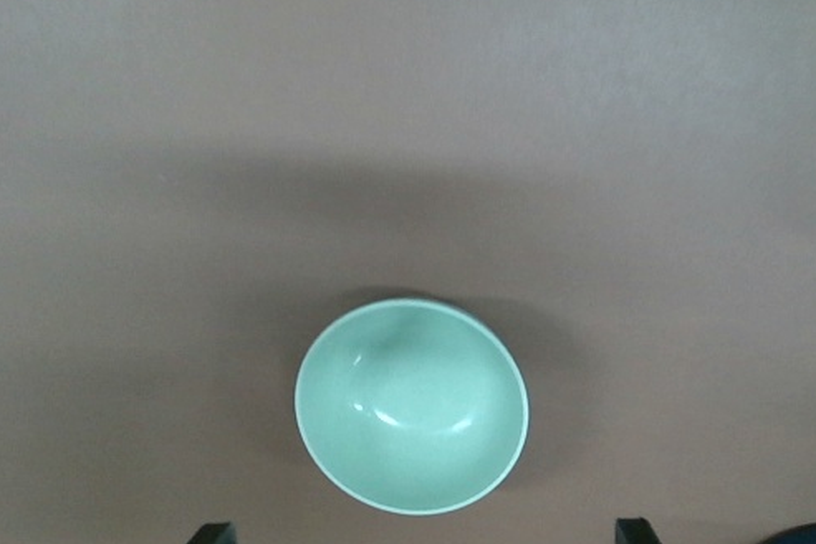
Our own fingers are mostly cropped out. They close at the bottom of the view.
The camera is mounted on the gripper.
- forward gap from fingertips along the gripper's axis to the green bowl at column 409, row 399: 24.9 cm
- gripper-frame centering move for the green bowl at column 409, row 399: left by 2.6 cm and down by 3.7 cm
